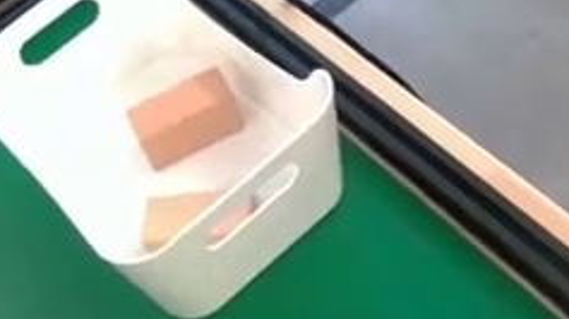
Along whichever side is longest, how long is the tan block in centimetres?
5.8 cm.
Could you tell me whether the tan block would fit into a gap 2.9 cm wide?
no
